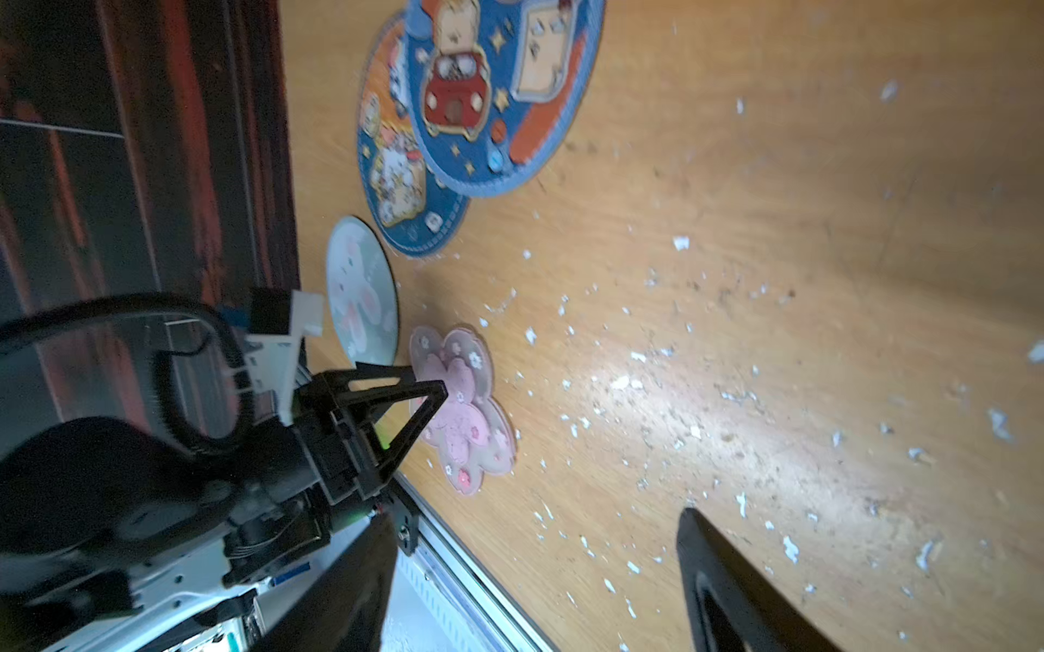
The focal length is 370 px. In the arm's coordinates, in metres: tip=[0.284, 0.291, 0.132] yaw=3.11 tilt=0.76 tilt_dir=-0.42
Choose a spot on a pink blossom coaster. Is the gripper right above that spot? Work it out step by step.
Pink blossom coaster: at (469, 431)
Where the gripper would land: (687, 394)
Gap right in the image ≈ -0.178 m
Gap up in the image ≈ -0.080 m
Image right, in the arm's axes = (cos(yaw), sin(yaw)) = (cos(3.11), sin(3.11)) = (-1.000, 0.032)
Image up, in the arm's axes = (-sin(yaw), cos(yaw)) = (-0.032, -1.000)
Move = gap right · image right + gap up · image up = -0.178 · (-1.000, 0.032) + (-0.080) · (-0.032, -1.000) = (0.181, 0.074) m
Target = tip + move = (0.284, 0.291) + (0.181, 0.074) = (0.465, 0.365) m
Length of the move = √(0.181² + 0.074²) = 0.196 m
Lined up (within 0.02 m)? 0.196 ≥ 0.02, so no
